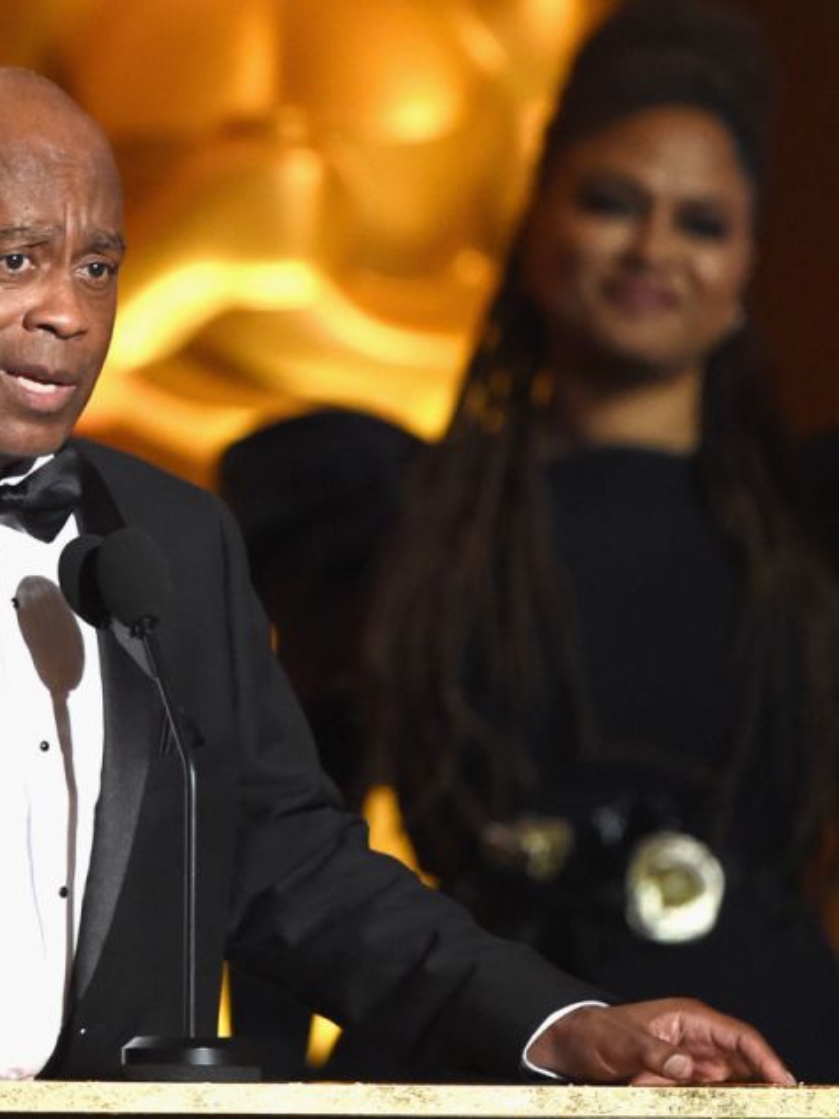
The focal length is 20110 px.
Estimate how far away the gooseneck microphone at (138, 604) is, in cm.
1423.9
